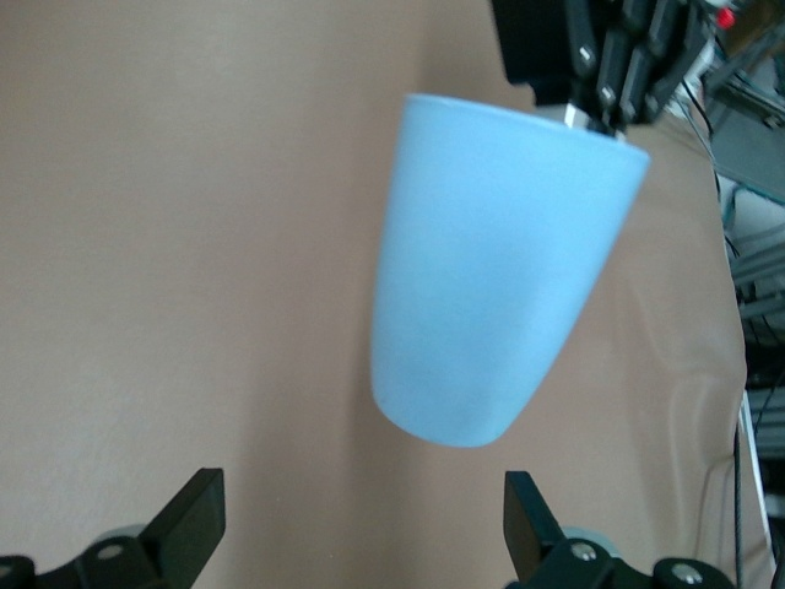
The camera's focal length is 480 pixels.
In order to align with the light-blue cup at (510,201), should the arm translate left or right? Right.
Teleop check: in the wrist view, should I jog up or down to line up with the light-blue cup, and how far? No need to be exact. Up: 0.10 m.
Forward gap along the gripper's axis between gripper tips and the light-blue cup? No need to be exact. Roughly 0.02 m.
